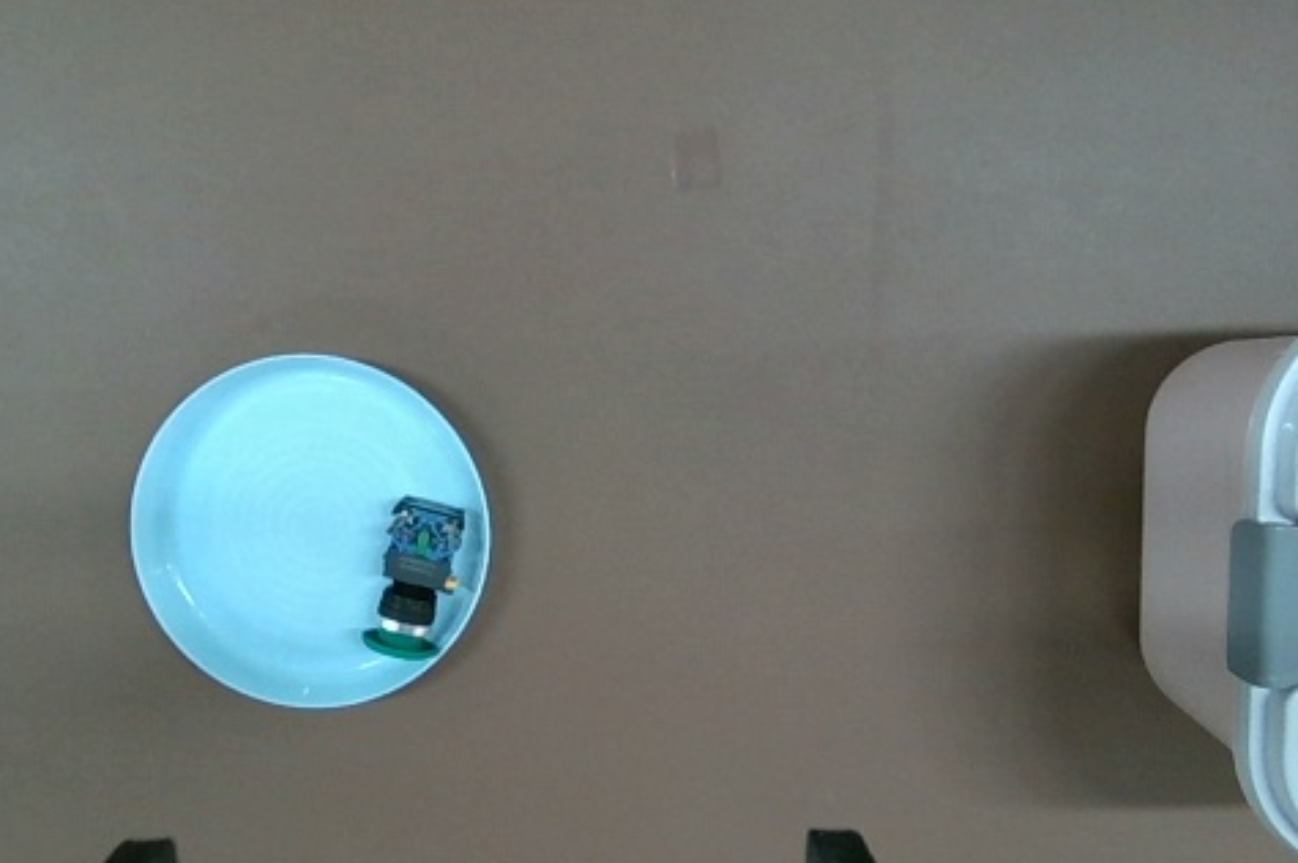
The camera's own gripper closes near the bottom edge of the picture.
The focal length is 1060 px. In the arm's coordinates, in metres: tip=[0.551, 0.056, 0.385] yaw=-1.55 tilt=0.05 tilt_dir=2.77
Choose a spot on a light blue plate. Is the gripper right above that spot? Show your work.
Light blue plate: pixel (274, 476)
Going straight down, the gripper lands at: (560, 475)
Error right in the image ≈ -0.149 m
Error up in the image ≈ 0.002 m
Image right, in the arm's axes = (cos(yaw), sin(yaw)) = (cos(-1.55), sin(-1.55)) = (0.021, -1.000)
Image up, in the arm's axes = (-sin(yaw), cos(yaw)) = (1.000, 0.021)
Move = error right × image right + error up × image up = -0.149 × (0.021, -1.000) + 0.002 × (1.000, 0.021) = (-0.001, 0.149) m
Goal = tip + move = (0.551, 0.056) + (-0.001, 0.149) = (0.550, 0.205) m
Distance to move = √((-0.001)² + 0.149²) = 0.149 m
Lined up (within 0.02 m)? 0.149 ≥ 0.02, so no
